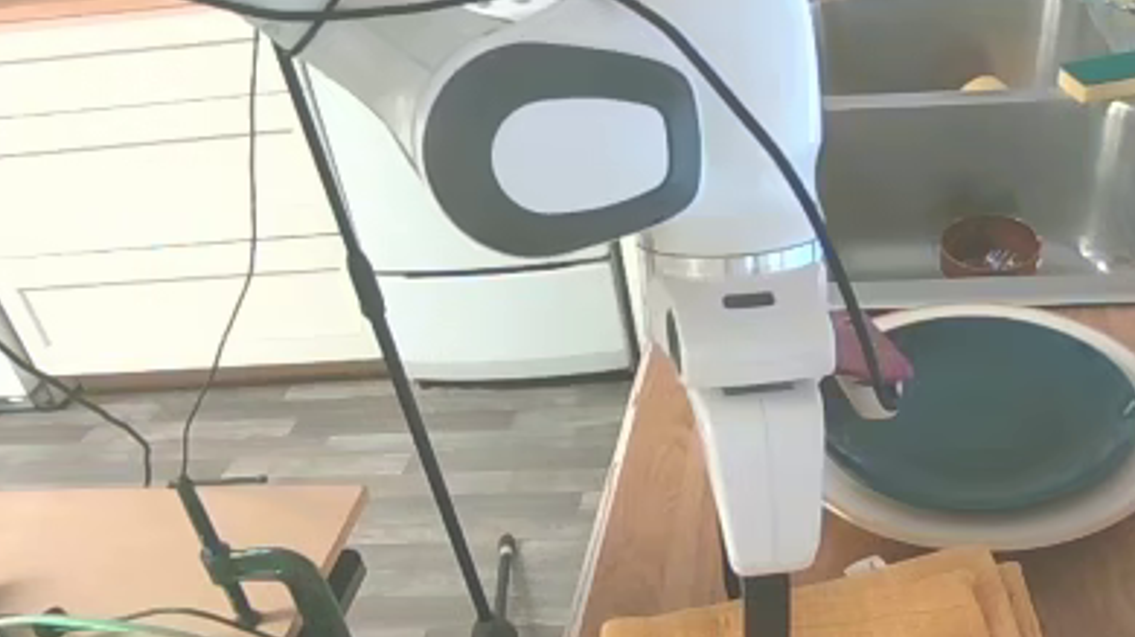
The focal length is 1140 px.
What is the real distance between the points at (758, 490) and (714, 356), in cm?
5.7
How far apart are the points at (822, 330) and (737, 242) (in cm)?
5.5
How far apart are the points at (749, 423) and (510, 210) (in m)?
0.12
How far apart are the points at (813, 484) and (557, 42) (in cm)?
20.2
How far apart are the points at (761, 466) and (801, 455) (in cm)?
1.7
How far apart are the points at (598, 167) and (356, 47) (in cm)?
15.8
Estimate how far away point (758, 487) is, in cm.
45.5
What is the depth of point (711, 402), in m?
0.46
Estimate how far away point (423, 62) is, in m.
0.53
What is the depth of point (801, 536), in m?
0.46
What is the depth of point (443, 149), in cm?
43.7
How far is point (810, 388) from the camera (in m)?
0.46
